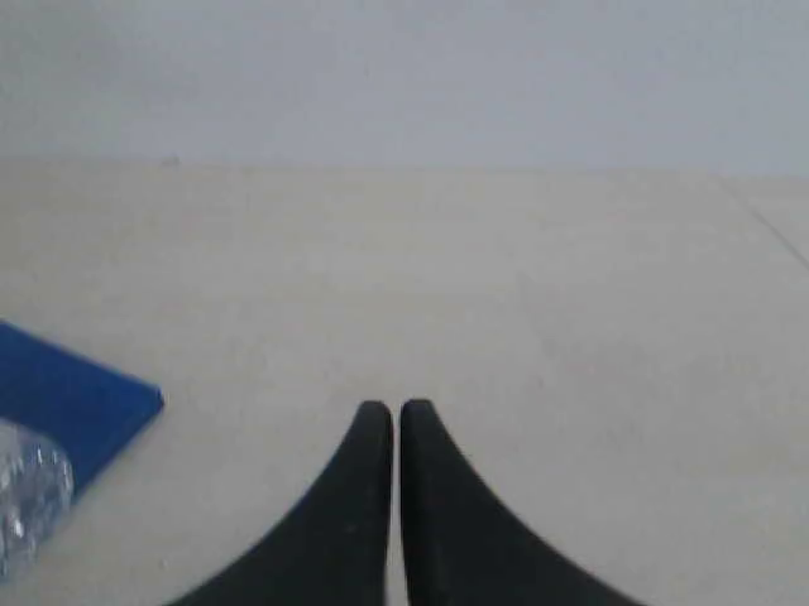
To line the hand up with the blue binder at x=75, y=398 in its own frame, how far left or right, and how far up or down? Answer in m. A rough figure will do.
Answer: 0.19 m left, 0.13 m down.
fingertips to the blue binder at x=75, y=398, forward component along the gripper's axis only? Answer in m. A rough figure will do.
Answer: Roughly 0.23 m.
